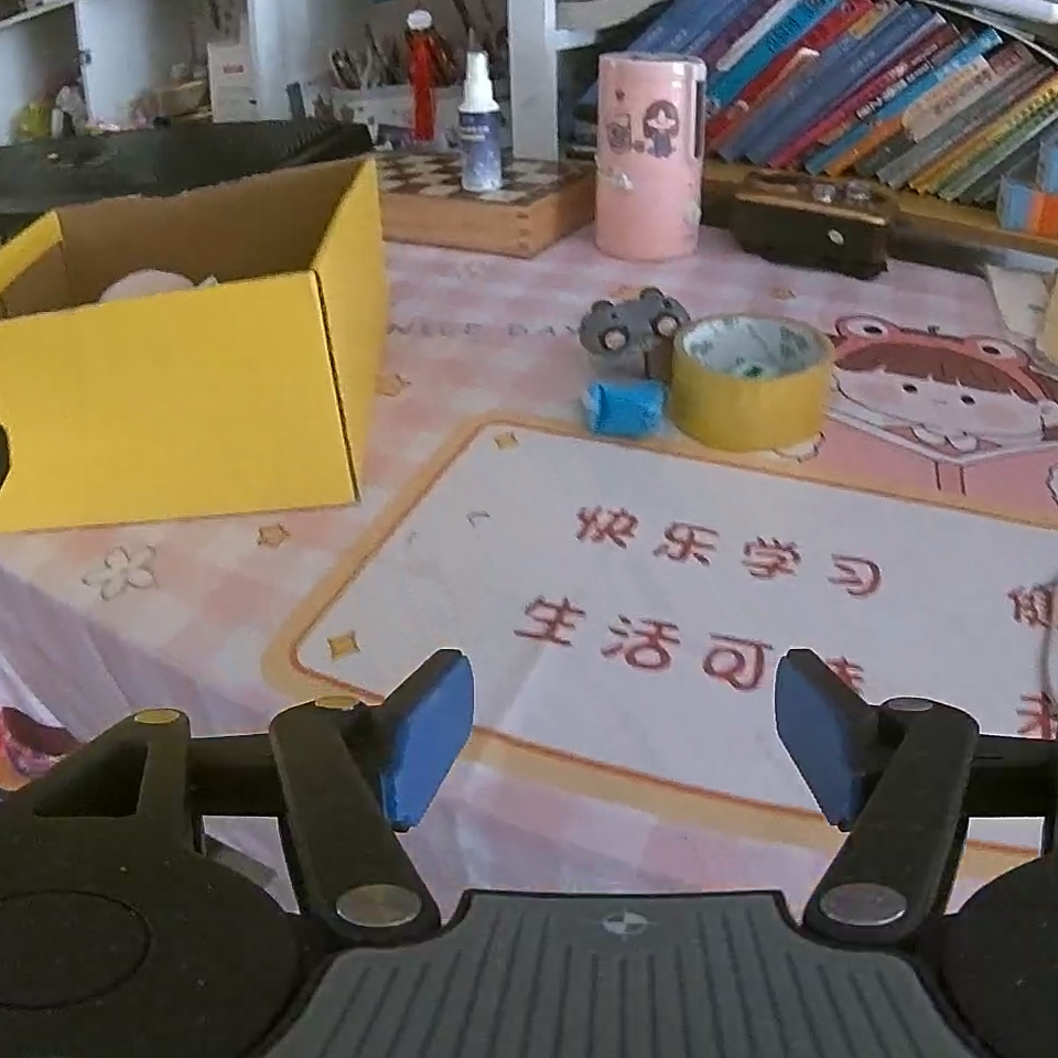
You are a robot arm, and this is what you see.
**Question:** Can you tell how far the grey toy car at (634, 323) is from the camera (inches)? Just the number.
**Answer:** 17.9

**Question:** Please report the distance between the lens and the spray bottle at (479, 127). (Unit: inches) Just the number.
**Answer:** 24.6

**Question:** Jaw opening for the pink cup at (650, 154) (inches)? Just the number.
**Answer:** 3.3

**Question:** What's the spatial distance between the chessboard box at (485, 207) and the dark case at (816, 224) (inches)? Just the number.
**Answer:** 10.5

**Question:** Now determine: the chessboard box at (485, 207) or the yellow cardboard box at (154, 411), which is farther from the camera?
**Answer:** chessboard box

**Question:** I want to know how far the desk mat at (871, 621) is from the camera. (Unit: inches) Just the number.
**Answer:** 12.8

